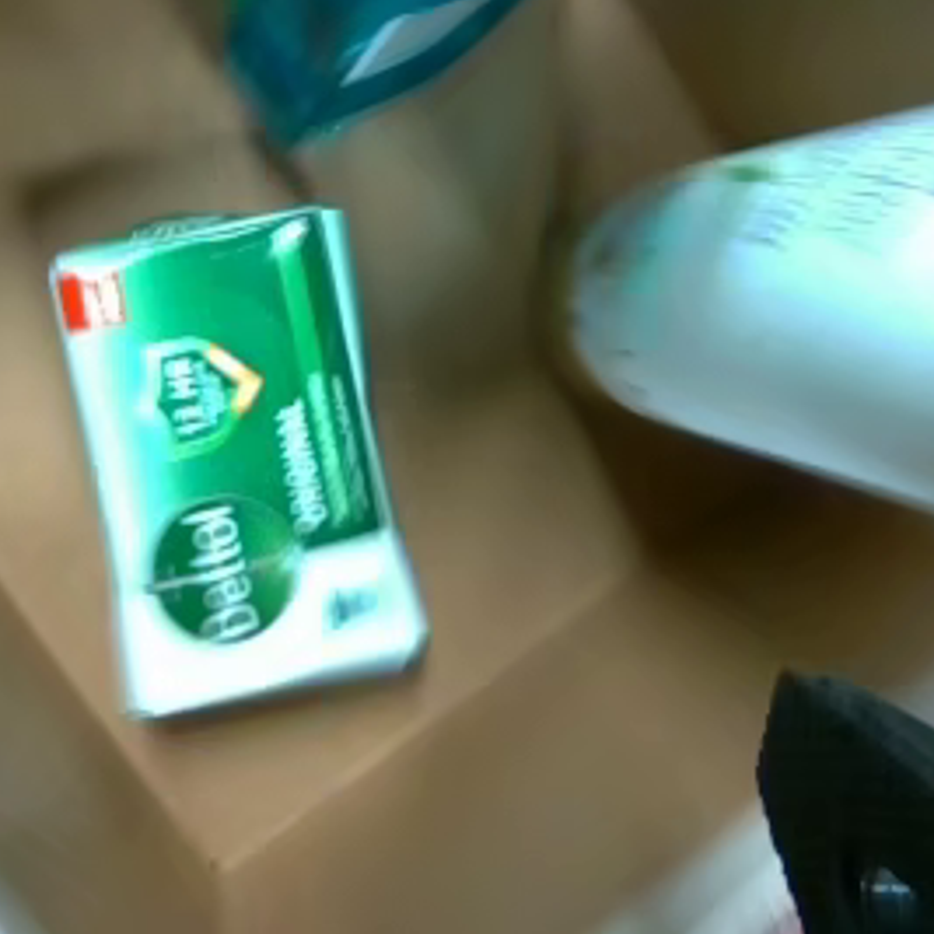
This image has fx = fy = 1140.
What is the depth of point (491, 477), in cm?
24.5
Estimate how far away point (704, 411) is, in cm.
17.0
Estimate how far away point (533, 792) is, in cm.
20.2
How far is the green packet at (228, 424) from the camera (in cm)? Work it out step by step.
Physical size ≈ 8.8 cm
Endpoints: (189, 223), (280, 686)
Size in pixels = sqrt((280 - 189)^2 + (686 - 223)^2) = 472 px
Distance from the camera = focal length * physical size / size in pixels = 1140 * 8.8 / 472 = 21.3 cm
